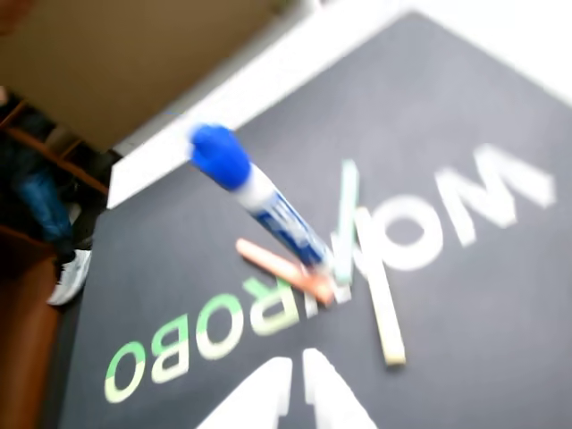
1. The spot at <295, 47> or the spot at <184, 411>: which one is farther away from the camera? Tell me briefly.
Farther: the spot at <295, 47>
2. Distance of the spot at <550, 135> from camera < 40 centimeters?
Yes.
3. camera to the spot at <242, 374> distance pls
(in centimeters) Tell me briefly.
Close to 18.5 centimeters.
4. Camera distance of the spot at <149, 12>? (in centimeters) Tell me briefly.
Depth: 38.0 centimeters.
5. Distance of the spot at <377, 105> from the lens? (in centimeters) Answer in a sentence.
It's roughly 24.2 centimeters from the lens.
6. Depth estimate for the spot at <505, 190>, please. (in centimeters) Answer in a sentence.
The camera is 16.8 centimeters from the spot at <505, 190>.
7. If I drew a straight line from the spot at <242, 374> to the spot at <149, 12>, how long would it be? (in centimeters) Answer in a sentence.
They're about 42.1 centimeters apart.
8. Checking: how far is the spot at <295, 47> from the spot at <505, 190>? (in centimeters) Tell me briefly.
Around 26.7 centimeters.
